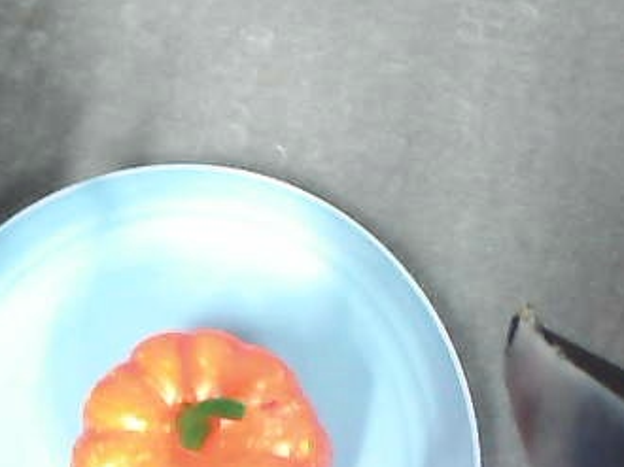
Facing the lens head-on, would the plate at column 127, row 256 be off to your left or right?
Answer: right
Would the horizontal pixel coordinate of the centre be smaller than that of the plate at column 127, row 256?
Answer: no
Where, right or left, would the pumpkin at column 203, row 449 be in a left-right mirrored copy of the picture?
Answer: right
